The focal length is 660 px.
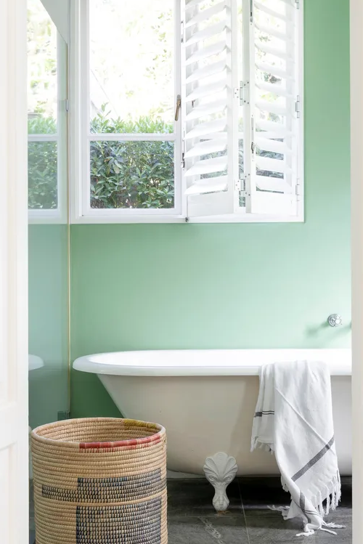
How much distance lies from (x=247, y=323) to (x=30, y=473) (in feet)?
4.83

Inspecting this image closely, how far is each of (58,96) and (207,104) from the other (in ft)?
2.45

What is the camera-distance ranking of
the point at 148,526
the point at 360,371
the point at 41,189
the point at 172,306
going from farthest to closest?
the point at 172,306
the point at 41,189
the point at 148,526
the point at 360,371

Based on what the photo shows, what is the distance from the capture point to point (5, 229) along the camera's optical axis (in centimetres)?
152

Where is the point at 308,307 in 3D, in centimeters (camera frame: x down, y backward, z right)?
(19, -361, 69)

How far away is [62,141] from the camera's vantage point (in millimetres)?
3428

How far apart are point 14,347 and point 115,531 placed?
3.80 feet

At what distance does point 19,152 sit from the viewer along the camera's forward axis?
5.13ft

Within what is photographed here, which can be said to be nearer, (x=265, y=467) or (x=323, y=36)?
(x=265, y=467)

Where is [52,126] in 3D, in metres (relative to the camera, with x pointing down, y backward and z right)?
(-0.69, -3.18, -0.61)

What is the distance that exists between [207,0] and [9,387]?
107 inches

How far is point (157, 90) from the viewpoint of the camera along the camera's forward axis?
12.2 feet

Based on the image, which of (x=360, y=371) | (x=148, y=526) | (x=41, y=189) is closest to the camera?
(x=360, y=371)

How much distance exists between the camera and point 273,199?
3.40m

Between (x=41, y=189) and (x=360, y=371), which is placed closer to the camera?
(x=360, y=371)

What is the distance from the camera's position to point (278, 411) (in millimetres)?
2762

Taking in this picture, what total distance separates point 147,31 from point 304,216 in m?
1.33

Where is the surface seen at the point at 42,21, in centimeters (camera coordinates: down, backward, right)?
(-110, -298, -61)

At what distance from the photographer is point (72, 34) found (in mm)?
3674

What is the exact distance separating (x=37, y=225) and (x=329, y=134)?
5.71ft

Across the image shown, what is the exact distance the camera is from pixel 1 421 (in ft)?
4.81

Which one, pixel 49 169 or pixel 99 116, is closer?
pixel 49 169

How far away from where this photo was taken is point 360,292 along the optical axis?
1536 millimetres
